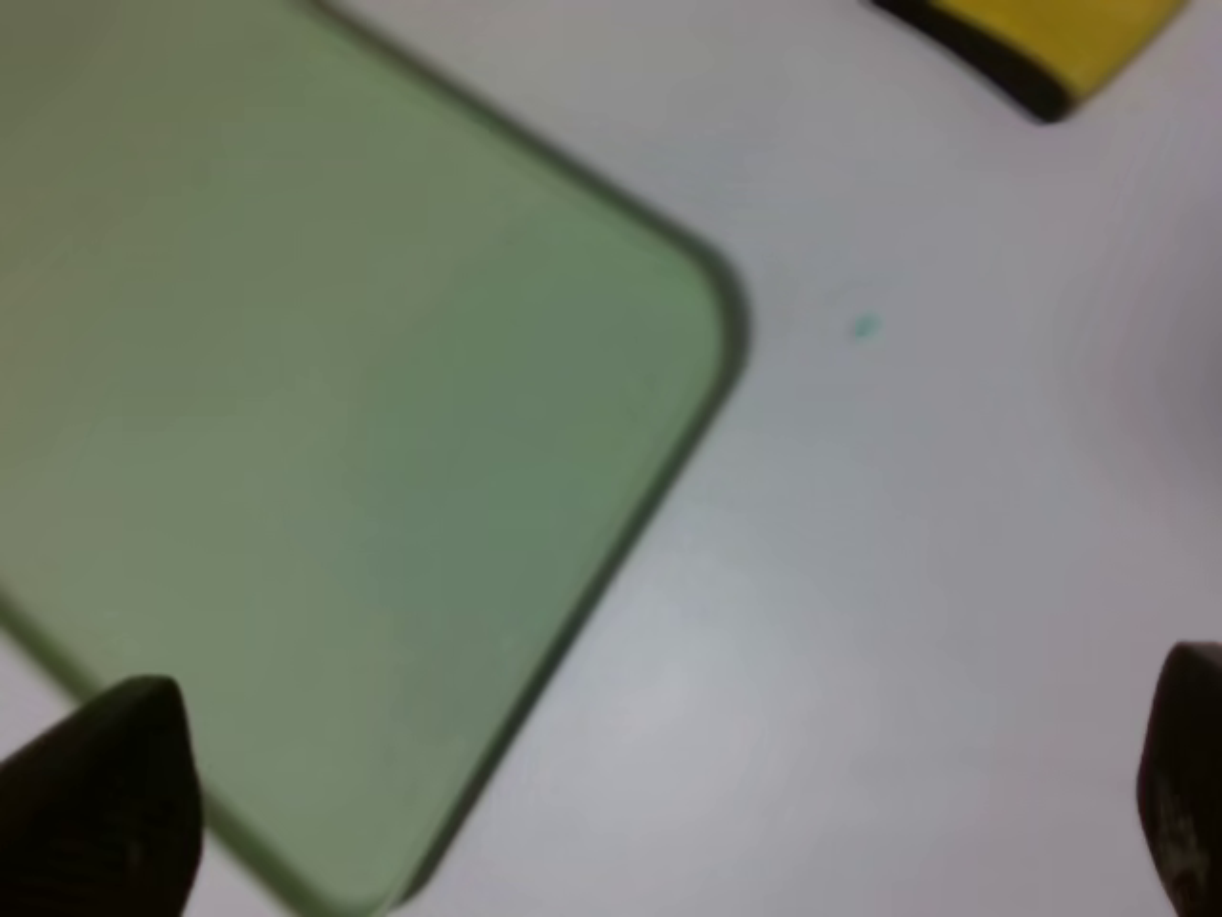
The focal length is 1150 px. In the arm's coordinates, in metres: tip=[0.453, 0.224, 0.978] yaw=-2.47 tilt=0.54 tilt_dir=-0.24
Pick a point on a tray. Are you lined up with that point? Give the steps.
Tray: pixel (346, 383)
Going straight down, the gripper lands at: (909, 573)
Error right in the picture: about -0.199 m
Error up in the picture: about 0.066 m
Picture right, in the arm's axes = (cos(yaw), sin(yaw)) = (cos(-2.47), sin(-2.47)) = (-0.783, -0.622)
Picture up, in the arm's axes = (-sin(yaw), cos(yaw)) = (0.622, -0.783)
Move = error right * picture right + error up * picture up = -0.199 * (-0.783, -0.622) + 0.066 * (0.622, -0.783) = (0.197, 0.072) m
Target = tip + move = (0.453, 0.224) + (0.197, 0.072) = (0.650, 0.296) m
Length of the move = sqrt(0.197^2 + 0.072^2) = 0.210 m
Lined up (within 0.02 m)? 0.210 >= 0.02, so no
